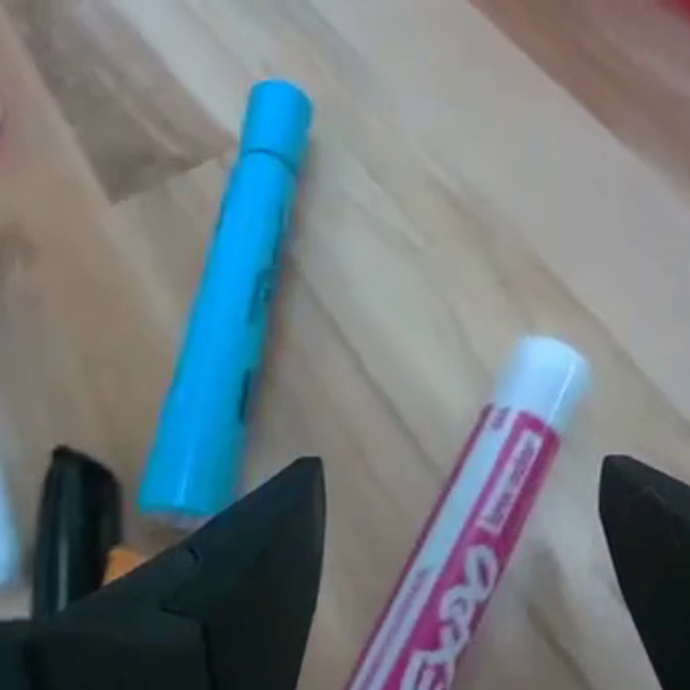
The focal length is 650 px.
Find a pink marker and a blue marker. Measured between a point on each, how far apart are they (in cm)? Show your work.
Pink marker: pixel (405, 670), depth ≈ 11.2 cm
Blue marker: pixel (194, 459), depth ≈ 13.0 cm
Difference across the image ≈ 5.4 cm
Depth difference = 13.0 - 11.2 = 1.8 cm
Distance = √(difference across the image² + depth difference²) = √(5.4² + 1.8²) = 5.7 cm
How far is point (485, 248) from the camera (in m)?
0.171
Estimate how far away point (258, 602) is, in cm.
7.2
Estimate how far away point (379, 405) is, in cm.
15.2
